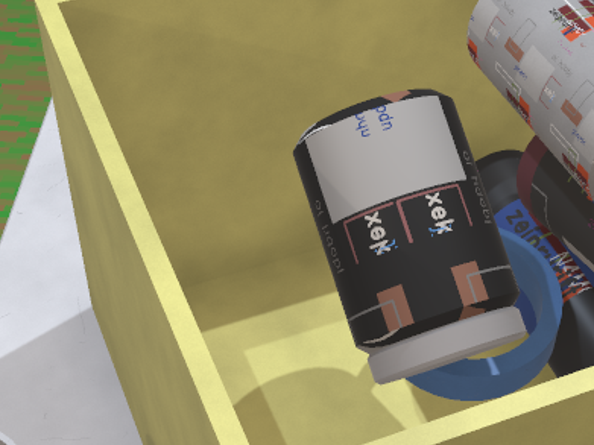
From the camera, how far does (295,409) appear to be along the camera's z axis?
0.732 meters

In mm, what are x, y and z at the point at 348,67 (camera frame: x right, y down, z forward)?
(28, -84, 724)

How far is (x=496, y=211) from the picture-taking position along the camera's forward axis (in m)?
0.761

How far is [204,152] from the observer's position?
2.389 feet

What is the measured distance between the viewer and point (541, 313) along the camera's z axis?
0.683 meters

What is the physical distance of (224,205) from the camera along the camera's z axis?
29.98 inches

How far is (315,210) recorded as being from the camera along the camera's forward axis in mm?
631

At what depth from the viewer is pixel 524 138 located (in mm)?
817

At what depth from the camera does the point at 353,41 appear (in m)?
0.713

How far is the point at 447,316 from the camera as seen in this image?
59.3 cm
